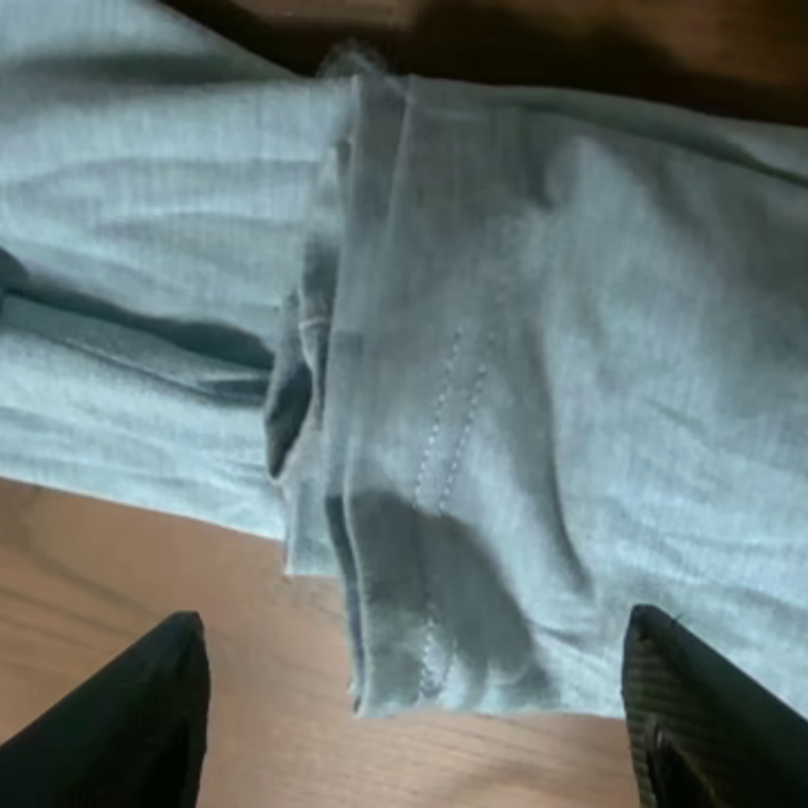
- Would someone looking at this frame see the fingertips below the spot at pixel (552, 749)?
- no
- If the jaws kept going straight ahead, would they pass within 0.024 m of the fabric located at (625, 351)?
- no
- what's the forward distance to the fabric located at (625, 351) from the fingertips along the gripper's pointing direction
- approx. 0.053 m
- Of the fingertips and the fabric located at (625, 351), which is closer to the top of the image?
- the fabric located at (625, 351)
